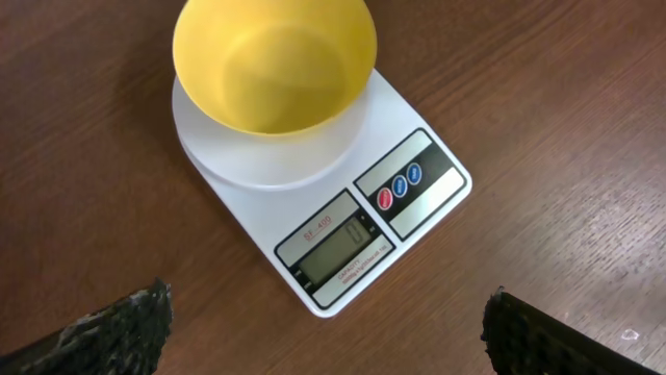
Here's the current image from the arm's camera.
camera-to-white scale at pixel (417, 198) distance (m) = 0.246
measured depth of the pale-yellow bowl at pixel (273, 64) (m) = 0.243
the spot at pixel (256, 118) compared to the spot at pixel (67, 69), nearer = spot at pixel (256, 118)
